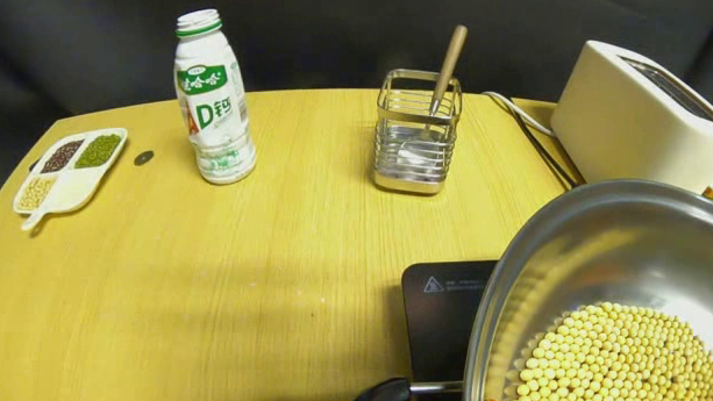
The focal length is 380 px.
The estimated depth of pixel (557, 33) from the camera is 55 centimetres.
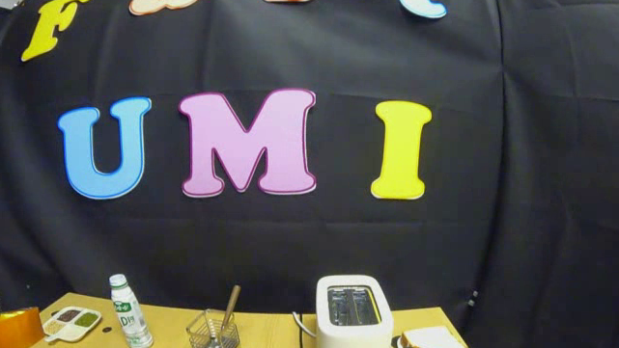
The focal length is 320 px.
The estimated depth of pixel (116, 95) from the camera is 80 centimetres.
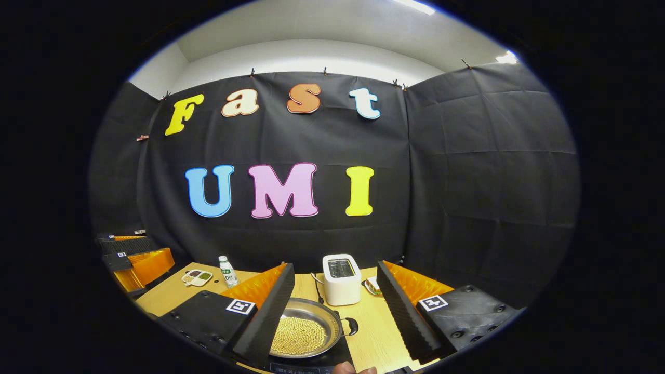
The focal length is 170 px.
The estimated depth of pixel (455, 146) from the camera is 78 centimetres.
